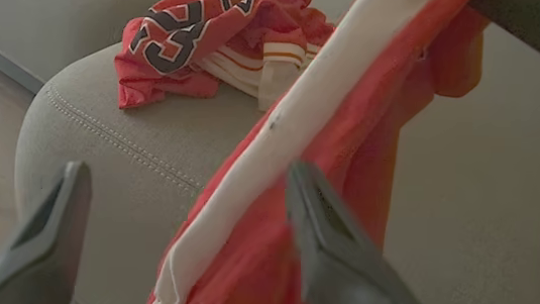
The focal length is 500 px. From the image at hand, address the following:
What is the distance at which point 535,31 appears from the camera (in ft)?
0.614

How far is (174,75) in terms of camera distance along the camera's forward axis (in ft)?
1.491

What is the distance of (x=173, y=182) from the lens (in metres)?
0.423

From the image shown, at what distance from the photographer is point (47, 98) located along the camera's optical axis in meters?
0.499

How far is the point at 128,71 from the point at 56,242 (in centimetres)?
38.6

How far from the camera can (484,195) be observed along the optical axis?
0.441 metres

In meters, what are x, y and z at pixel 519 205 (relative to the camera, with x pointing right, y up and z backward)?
(0.204, -0.043, -0.442)

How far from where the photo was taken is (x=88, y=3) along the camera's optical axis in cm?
76.6

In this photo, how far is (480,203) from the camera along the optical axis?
0.432 m

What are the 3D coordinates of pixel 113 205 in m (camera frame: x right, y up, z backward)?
(-0.146, -0.050, -0.448)

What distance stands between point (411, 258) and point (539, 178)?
175 mm

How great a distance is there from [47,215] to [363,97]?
0.363 ft

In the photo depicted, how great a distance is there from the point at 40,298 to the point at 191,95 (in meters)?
0.409

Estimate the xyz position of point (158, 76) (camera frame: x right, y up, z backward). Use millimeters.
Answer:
(-104, 71, -448)

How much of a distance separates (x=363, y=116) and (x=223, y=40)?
306 mm

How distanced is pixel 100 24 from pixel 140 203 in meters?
0.451

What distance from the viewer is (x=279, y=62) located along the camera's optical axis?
1.465ft

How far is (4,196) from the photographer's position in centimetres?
79.7
